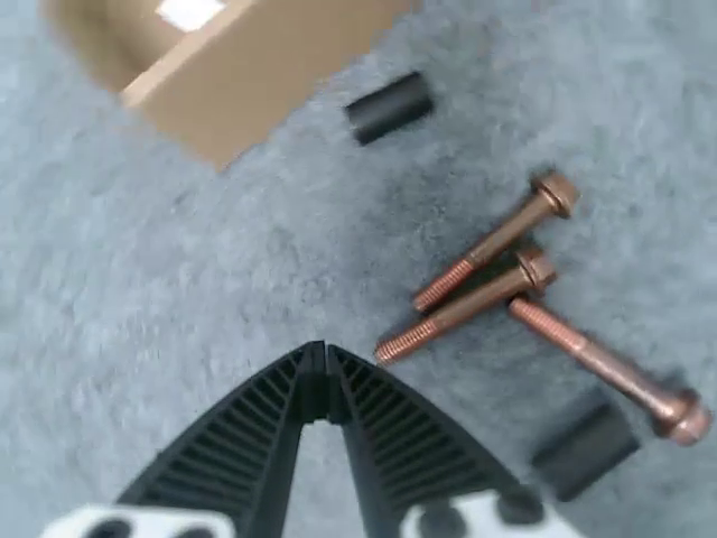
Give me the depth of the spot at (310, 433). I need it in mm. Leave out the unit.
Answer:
181
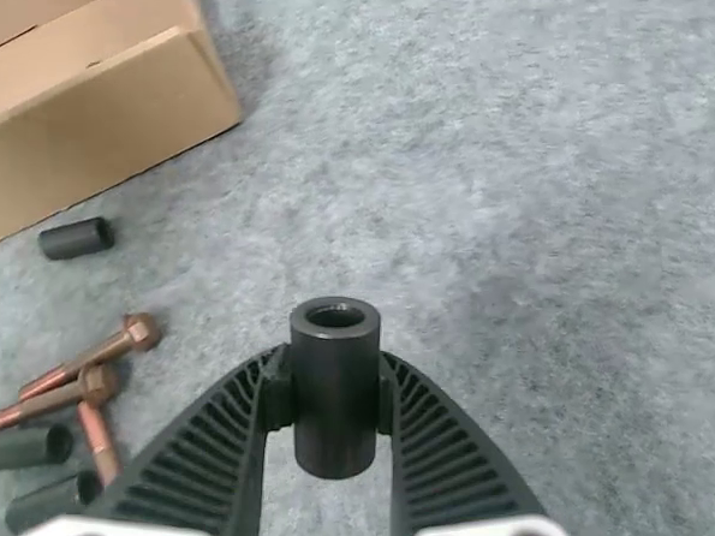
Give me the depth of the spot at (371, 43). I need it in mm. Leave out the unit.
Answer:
326
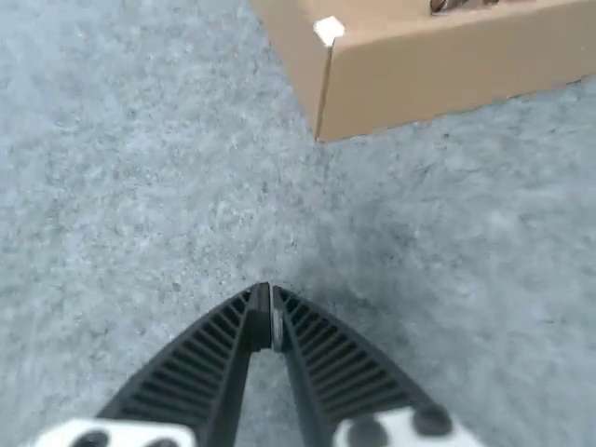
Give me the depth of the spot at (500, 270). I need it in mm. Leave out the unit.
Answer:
166
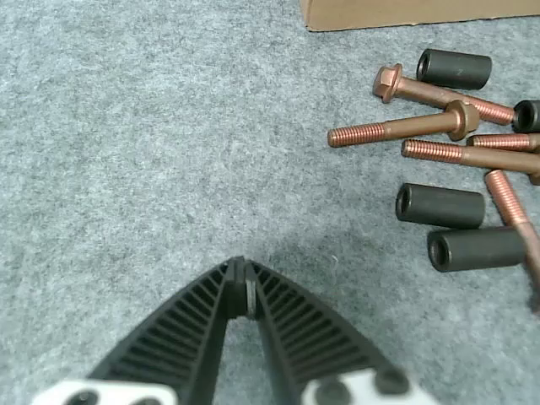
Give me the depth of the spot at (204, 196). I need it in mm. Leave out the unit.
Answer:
140
